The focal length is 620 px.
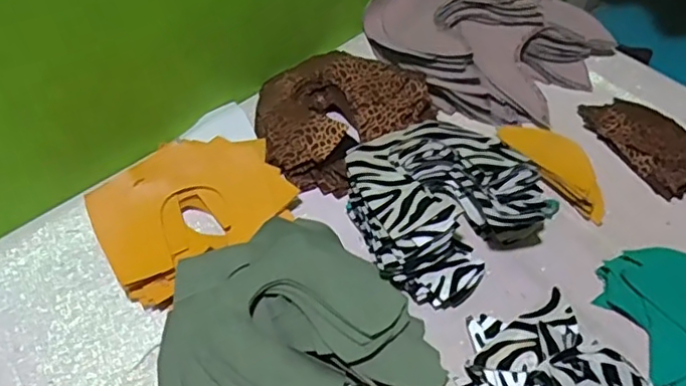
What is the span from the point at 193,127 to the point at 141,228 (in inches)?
5.65

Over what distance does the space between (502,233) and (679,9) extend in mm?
757

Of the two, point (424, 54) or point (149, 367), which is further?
point (424, 54)

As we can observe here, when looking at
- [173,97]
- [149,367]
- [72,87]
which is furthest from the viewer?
[173,97]

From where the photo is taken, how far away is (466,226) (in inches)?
23.96

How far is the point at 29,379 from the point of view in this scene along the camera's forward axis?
53.4cm

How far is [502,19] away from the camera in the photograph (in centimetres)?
73.6

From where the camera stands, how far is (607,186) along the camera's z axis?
0.635 metres

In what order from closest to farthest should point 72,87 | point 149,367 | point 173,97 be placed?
1. point 149,367
2. point 72,87
3. point 173,97

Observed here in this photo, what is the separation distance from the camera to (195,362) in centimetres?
49.0

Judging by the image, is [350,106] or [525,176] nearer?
[525,176]

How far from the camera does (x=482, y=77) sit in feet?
2.274

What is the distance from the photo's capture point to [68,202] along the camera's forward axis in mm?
649

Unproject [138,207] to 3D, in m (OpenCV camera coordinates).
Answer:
(-0.203, 0.014, 0.614)

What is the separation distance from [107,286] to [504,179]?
38.6 centimetres

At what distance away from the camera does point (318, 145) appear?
2.134 feet

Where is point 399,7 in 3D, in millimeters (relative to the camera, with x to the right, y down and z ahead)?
(72, -235, 785)

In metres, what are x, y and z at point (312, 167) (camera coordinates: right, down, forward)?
(-0.032, -0.027, 0.650)

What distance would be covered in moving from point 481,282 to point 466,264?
2.3 centimetres

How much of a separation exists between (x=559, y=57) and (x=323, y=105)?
28.3cm

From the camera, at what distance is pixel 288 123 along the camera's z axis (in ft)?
2.198

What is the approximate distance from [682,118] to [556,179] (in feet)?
0.569
